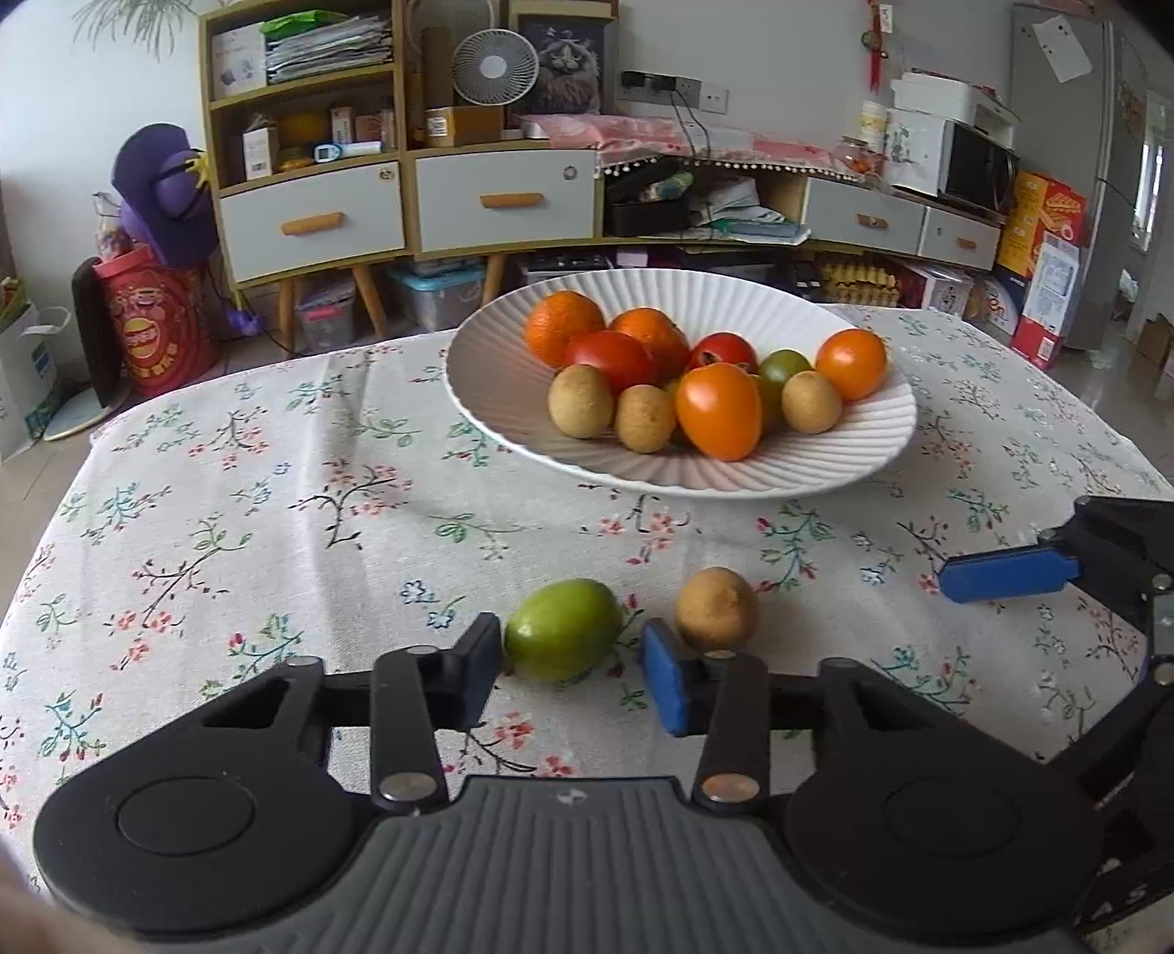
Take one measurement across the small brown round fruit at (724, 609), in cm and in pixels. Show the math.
Physical size: about 2.5 cm
Edge pixels: (674, 609), (756, 609)
Size in the image = 756 - 674 = 82 px
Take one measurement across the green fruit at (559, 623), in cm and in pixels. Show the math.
Physical size: about 2.7 cm
Edge pixels: (543, 587), (582, 675)
Size in the image = sqrt((582 - 543)^2 + (675 - 587)^2) = 96 px
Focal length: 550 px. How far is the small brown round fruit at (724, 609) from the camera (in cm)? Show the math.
Distance from the camera = focal length * physical size / size in the image = 550 * 2.5 / 82 = 16.8 cm
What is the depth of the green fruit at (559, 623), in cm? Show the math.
Distance from the camera = focal length * physical size / size in the image = 550 * 2.7 / 96 = 15.5 cm
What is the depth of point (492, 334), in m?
0.258
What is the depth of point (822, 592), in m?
0.178
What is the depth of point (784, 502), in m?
0.214
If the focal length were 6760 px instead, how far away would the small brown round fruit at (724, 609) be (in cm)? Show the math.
Distance from the camera = focal length * physical size / size in the image = 6760 * 2.5 / 82 = 206.1 cm
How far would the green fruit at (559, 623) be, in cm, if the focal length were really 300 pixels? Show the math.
Distance from the camera = focal length * physical size / size in the image = 300 * 2.7 / 96 = 8.4 cm
